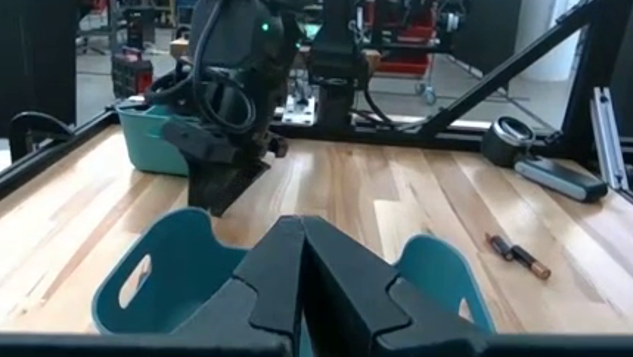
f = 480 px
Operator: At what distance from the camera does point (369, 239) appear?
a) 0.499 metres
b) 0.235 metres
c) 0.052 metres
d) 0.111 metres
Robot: a
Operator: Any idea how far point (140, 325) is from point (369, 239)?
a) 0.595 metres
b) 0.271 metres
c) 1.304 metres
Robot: b
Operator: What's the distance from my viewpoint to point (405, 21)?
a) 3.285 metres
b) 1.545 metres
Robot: a
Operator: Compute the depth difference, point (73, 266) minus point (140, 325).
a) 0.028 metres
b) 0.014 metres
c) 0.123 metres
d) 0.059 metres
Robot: c
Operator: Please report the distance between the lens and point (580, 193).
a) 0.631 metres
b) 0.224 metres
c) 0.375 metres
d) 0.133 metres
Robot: a
